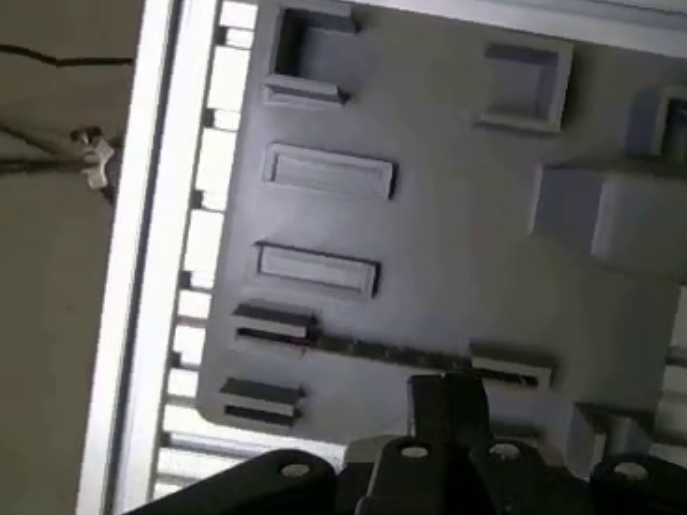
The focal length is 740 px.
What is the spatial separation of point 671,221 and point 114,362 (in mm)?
271

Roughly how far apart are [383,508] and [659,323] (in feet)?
0.923

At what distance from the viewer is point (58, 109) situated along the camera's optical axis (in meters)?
1.139

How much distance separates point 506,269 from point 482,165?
0.050m

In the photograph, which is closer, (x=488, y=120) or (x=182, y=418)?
(x=488, y=120)

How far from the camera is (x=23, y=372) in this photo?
47.19 inches

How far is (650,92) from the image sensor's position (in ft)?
0.996

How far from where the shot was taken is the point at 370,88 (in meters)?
0.337

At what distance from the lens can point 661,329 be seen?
34.4 cm

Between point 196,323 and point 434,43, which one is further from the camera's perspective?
point 196,323

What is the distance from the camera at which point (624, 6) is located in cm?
33.1

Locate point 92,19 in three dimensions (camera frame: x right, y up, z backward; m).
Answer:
(-0.380, 0.362, -1.115)

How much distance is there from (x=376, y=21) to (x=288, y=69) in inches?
1.88

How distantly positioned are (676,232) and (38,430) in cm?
119.7

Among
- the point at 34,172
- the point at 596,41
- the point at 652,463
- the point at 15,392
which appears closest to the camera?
the point at 652,463

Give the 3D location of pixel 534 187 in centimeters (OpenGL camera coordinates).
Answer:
(8.9, 3.3, -33.8)

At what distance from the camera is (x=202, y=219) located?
0.359 m

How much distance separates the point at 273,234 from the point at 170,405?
10.1 centimetres

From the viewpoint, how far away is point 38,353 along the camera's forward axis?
1193mm

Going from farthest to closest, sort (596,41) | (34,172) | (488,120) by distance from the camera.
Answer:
(34,172)
(596,41)
(488,120)

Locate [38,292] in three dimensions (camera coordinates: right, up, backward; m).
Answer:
(-0.472, -0.052, -1.175)

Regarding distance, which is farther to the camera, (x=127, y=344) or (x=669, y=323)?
(x=127, y=344)

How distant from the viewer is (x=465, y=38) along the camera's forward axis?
13.06 inches
